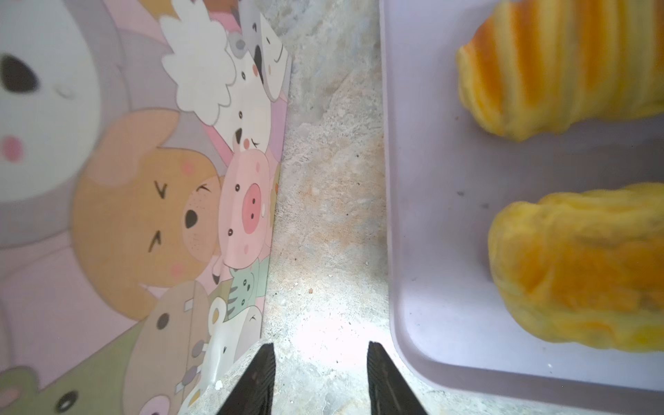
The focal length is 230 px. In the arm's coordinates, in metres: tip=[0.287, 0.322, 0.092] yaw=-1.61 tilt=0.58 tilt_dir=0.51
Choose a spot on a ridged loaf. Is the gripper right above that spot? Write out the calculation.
Ridged loaf: pixel (561, 65)
Where the gripper would land: (352, 302)
Error right in the picture ≈ 0.096 m
Error up in the picture ≈ 0.111 m
Picture right, in the arm's axes = (cos(yaw), sin(yaw)) = (cos(-1.61), sin(-1.61)) = (-0.039, -0.999)
Picture up, in the arm's axes = (-sin(yaw), cos(yaw)) = (0.999, -0.039)
Move = error right × picture right + error up × picture up = 0.096 × (-0.039, -0.999) + 0.111 × (0.999, -0.039) = (0.107, -0.100) m
Target = tip + move = (0.287, 0.322) + (0.107, -0.100) = (0.394, 0.222) m
Distance to move = √(0.107² + (-0.100)²) = 0.146 m
Lined up (within 0.02 m)? 0.146 ≥ 0.02, so no
